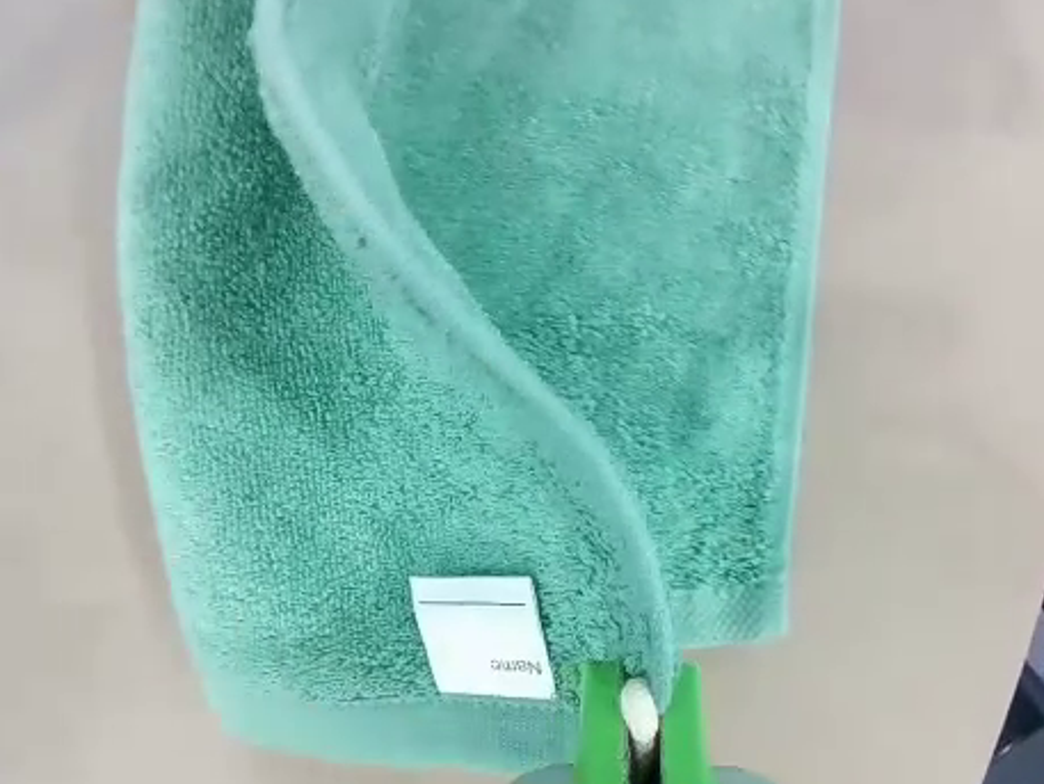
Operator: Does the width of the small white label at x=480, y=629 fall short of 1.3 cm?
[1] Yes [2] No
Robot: [2] No
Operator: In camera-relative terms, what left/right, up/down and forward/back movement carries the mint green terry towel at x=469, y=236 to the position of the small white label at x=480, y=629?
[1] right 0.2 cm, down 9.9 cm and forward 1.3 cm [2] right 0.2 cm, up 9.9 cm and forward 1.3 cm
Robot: [1] right 0.2 cm, down 9.9 cm and forward 1.3 cm
